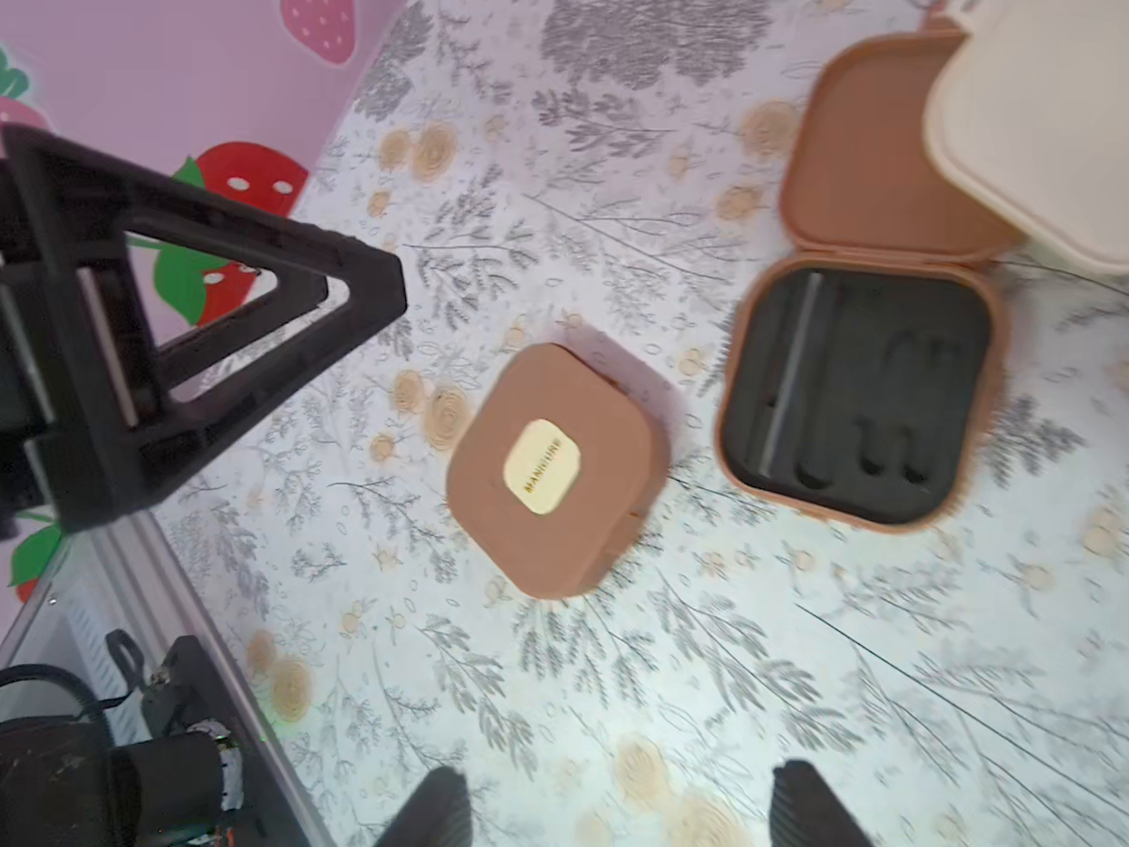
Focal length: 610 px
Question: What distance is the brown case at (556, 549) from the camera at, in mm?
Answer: I'd estimate 306 mm.

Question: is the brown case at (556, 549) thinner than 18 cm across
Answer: Yes.

